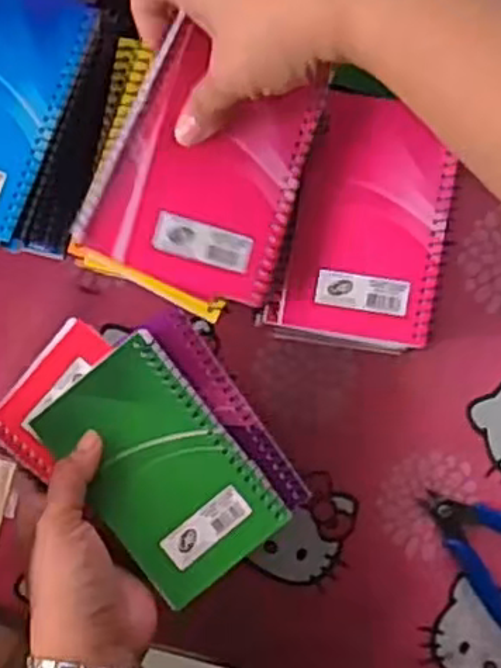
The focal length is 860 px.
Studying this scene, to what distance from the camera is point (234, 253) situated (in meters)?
0.465

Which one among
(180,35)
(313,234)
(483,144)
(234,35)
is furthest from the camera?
(313,234)

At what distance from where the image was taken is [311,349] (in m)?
0.548

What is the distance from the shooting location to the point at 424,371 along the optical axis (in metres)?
0.551

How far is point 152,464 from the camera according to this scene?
461 millimetres

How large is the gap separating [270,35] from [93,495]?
0.818 ft

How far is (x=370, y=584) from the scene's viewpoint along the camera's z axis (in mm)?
551

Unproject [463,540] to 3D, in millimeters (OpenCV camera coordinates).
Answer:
(133, 131, 551)

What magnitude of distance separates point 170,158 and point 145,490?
17.8 cm

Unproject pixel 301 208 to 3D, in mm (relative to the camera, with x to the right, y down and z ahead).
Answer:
(27, -69, 485)

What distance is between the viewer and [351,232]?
1.612 feet

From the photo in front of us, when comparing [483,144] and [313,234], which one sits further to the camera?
[313,234]

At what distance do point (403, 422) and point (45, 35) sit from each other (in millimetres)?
312

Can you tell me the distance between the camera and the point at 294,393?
0.548m

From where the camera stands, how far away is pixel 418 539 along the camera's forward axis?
1.804 feet

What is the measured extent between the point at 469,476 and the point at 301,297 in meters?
0.167

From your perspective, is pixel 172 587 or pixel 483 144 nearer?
pixel 483 144

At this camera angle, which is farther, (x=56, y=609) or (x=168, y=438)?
(x=168, y=438)

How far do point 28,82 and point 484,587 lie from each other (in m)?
0.408

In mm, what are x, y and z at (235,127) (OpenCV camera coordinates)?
(-9, -107, 455)

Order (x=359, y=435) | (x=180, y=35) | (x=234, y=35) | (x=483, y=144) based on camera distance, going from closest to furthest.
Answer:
(x=483, y=144)
(x=234, y=35)
(x=180, y=35)
(x=359, y=435)

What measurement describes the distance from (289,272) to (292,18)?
16.0 centimetres

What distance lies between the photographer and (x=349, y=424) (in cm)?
54.8
